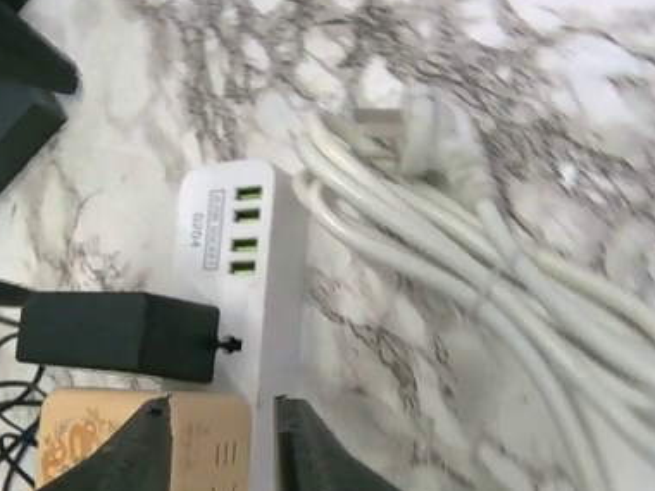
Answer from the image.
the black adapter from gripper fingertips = 4 inches.
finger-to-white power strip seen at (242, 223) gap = 6 inches.
